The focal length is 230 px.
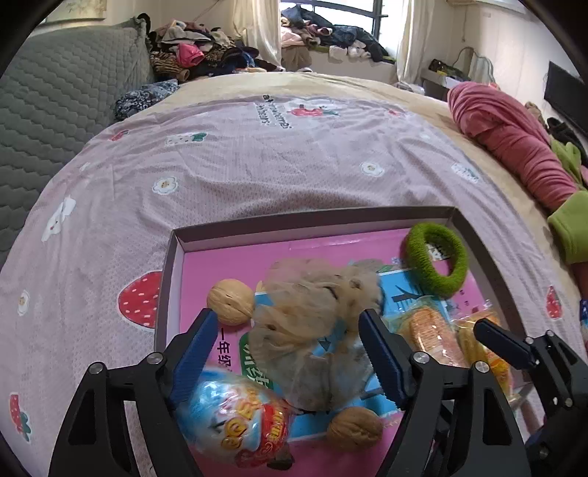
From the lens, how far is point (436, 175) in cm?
28.6

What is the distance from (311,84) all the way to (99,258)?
94.6 cm

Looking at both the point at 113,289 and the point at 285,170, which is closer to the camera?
the point at 113,289

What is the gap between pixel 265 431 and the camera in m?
0.082

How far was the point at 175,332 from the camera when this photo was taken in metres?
0.144

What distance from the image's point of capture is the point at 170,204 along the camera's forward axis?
0.227 m

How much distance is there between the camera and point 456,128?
0.582 meters

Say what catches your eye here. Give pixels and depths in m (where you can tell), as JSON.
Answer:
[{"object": "green garment", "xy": [569, 228]}, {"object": "beige mesh bag", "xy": [315, 323]}, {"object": "lilac sheet", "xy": [257, 165], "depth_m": 0.273}, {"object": "grey quilted headboard", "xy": [55, 91]}, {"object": "shallow tray", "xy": [294, 225], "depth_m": 0.199}, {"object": "rolled red blanket", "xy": [515, 146]}]

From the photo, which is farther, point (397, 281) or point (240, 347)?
point (397, 281)

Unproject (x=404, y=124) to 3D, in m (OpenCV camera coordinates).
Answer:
(0.280, -0.311, 0.442)

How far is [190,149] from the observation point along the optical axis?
11.84 inches

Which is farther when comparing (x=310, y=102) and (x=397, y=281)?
(x=310, y=102)

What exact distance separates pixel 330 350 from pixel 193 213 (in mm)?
187

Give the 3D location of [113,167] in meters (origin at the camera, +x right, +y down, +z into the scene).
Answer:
(-0.308, -0.146, 0.286)

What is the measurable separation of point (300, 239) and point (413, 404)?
0.558ft

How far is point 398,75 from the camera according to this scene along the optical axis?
5.814 feet

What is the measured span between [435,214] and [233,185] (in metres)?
0.228

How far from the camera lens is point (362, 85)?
2.752ft
